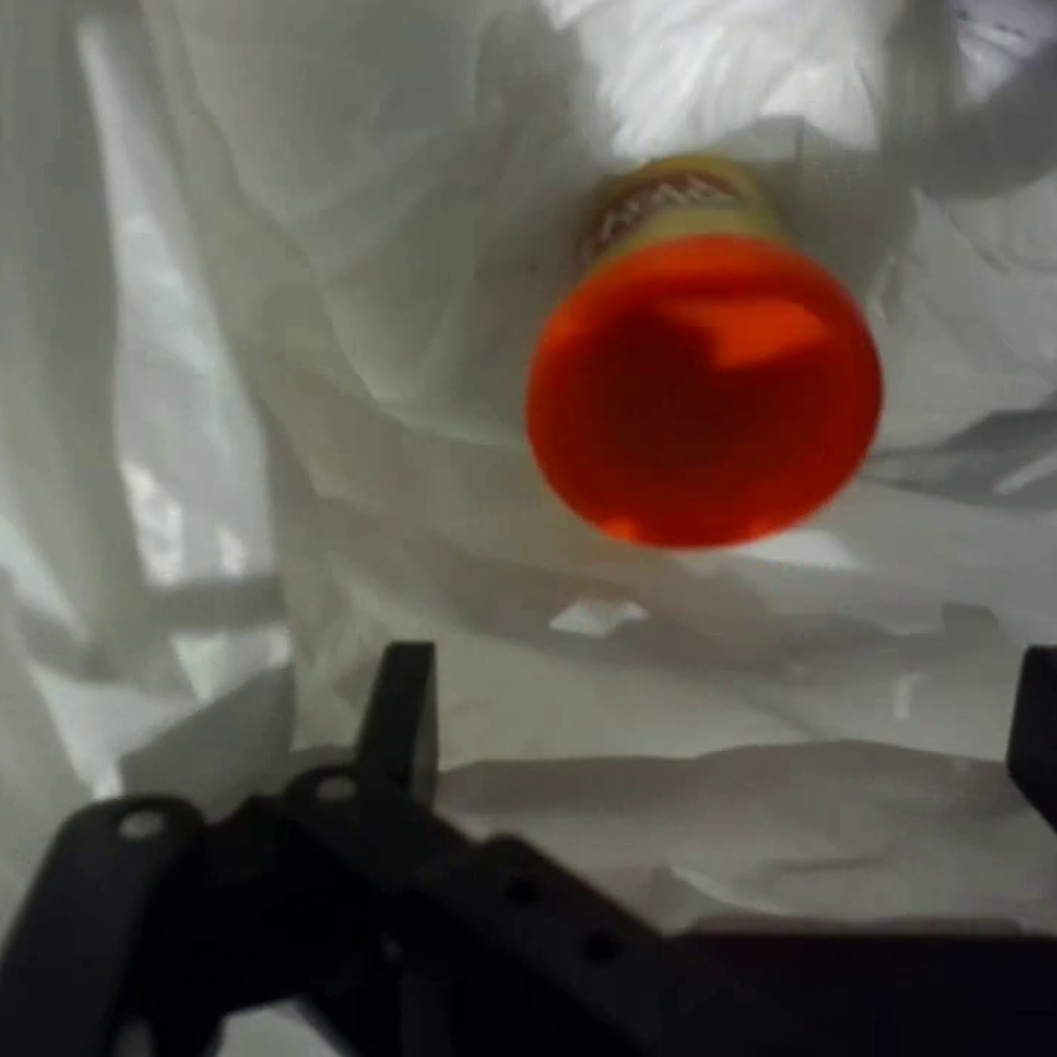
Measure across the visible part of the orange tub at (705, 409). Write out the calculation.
Real span ≈ 5.1 cm
Edge pixels: (548, 486), (816, 263)
Span in the image = sqrt((816 - 548)^2 + (486 - 263)^2) = 349 px
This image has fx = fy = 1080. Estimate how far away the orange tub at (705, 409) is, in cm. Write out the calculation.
Depth = focal length * real span / span in the image = 1080 * 5.1 / 349 = 15.8 cm
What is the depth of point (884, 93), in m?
0.172
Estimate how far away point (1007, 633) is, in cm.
22.7
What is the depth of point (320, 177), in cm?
17.9
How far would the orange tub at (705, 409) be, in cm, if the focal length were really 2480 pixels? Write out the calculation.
Depth = focal length * real span / span in the image = 2480 * 5.1 / 349 = 36.2 cm
